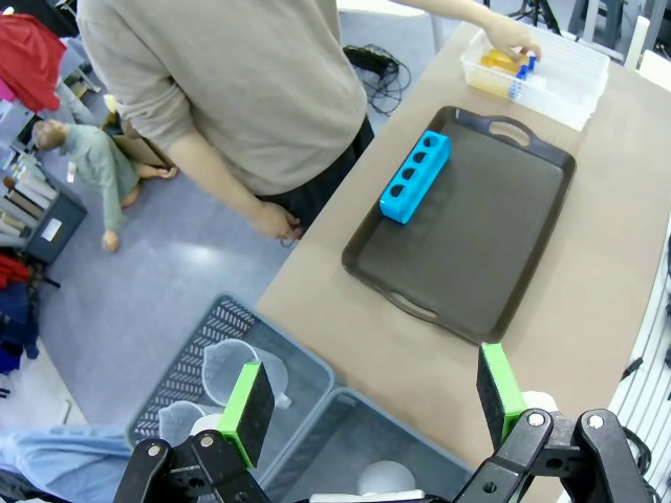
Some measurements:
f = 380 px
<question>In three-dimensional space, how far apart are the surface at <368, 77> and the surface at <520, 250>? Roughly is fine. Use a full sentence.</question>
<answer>A straight line from the surface at <368, 77> to the surface at <520, 250> would be 1814 millimetres long.</answer>
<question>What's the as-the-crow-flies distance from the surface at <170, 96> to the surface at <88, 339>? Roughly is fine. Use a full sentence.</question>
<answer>The vector from the surface at <170, 96> to the surface at <88, 339> has a length of 1962 millimetres.</answer>
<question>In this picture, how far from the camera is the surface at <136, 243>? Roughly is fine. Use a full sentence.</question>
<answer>The distance from the camera to the surface at <136, 243> is 2060 millimetres.</answer>
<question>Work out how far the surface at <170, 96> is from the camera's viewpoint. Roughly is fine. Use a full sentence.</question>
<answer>From the lens, the surface at <170, 96> is about 537 millimetres away.</answer>
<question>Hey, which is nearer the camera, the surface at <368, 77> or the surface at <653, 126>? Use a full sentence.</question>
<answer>Out of the surface at <368, 77> and the surface at <653, 126>, closest to the camera is the surface at <653, 126>.</answer>
